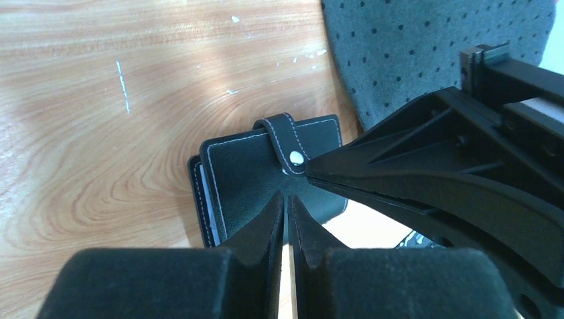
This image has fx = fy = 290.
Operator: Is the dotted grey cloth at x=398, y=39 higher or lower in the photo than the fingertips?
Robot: Higher
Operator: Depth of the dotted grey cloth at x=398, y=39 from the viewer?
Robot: Approximately 0.231 meters
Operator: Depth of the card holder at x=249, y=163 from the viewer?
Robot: Approximately 0.156 meters
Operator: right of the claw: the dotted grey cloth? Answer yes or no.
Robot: Yes
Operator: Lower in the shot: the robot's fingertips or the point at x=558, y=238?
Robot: The point at x=558, y=238
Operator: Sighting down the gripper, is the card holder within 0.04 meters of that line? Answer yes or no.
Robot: Yes
